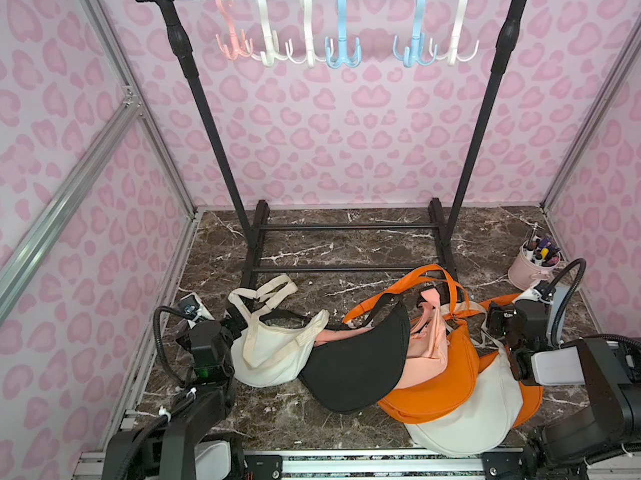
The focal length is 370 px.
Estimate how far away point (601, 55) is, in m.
0.899
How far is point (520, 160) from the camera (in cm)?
114.0
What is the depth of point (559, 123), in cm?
104.1
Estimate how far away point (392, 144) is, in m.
1.097
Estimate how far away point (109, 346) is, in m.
0.883
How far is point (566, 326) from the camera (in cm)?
95.4
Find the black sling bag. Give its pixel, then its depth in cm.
(351, 369), 85.4 cm
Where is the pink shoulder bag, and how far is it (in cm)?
(428, 352), 82.0 cm
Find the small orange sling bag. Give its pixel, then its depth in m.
(449, 398), 0.791 m
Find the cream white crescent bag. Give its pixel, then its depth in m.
(492, 412), 0.786 m
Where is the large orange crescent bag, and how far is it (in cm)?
(532, 395), 79.9 cm
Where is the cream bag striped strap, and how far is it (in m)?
(263, 353), 0.898 m
